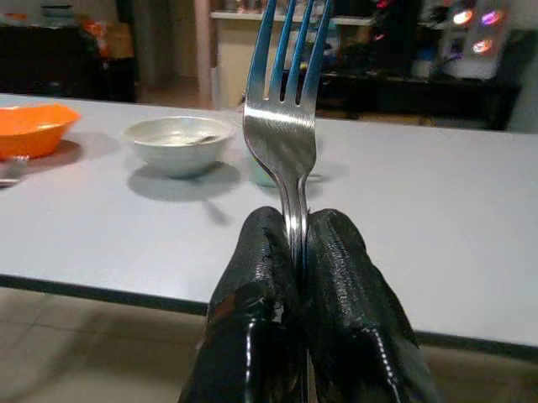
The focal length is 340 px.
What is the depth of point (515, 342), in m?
0.248
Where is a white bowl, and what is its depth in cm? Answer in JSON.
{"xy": [176, 134], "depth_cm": 55.0}
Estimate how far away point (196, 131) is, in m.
0.553
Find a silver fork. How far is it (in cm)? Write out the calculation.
Location: (277, 123)
Opposite edges: (245, 135), (314, 141)
Size in pixels = sqrt((314 - 245)^2 + (141 - 135)^2) = 69 px
Actual size ≈ 2.4 cm
Distance from the camera = focal length * actual size / size in pixels = 340 * 2.4 / 69 = 11.8 cm
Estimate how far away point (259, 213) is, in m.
0.086
